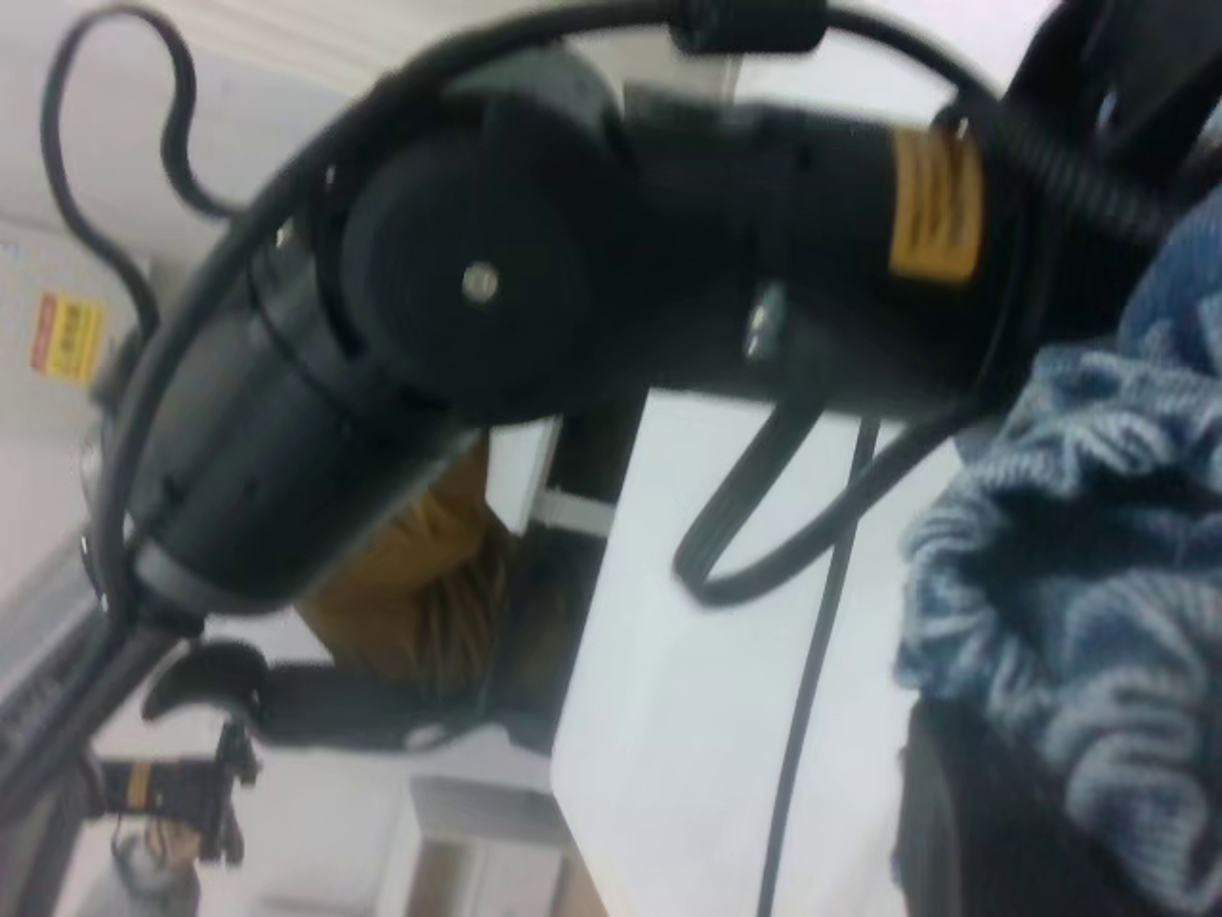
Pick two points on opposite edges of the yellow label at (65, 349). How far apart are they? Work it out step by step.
True size ≈ 21.9 cm
Edges: (59, 378), (77, 298)
Size in pixels = √((77 - 59)² + (378 - 298)²) = 82 px
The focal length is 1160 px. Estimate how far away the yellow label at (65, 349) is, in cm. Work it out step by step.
Depth = focal length · true size / size in pixels = 1160 · 21.9 / 82 = 309.8 cm
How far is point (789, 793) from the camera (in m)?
0.530
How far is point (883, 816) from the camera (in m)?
0.456
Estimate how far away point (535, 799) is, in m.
3.450
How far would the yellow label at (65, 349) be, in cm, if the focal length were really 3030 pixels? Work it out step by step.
Depth = focal length · true size / size in pixels = 3030 · 21.9 / 82 = 809.2 cm
